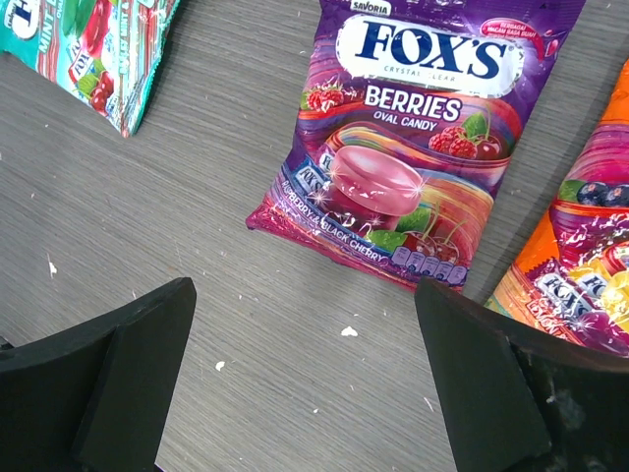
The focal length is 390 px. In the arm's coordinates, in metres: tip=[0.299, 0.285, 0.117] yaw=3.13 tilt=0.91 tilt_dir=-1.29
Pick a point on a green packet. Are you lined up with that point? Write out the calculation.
Green packet: at (96, 48)
Spot straight below the gripper: (357, 267)
Error right in the picture: about -0.194 m
Error up in the picture: about 0.159 m
Picture right, in the arm's axes = (cos(yaw), sin(yaw)) = (cos(3.13), sin(3.13)) = (-1.000, 0.012)
Picture up, in the arm's axes = (-sin(yaw), cos(yaw)) = (-0.012, -1.000)
Move = error right * picture right + error up * picture up = -0.194 * (-1.000, 0.012) + 0.159 * (-0.012, -1.000) = (0.192, -0.161) m
New position = tip + move = (0.299, 0.285) + (0.192, -0.161) = (0.491, 0.124) m
Distance to move = sqrt(0.192^2 + (-0.161)^2) = 0.251 m
Lined up (within 0.02 m)? 0.251 >= 0.02, so no
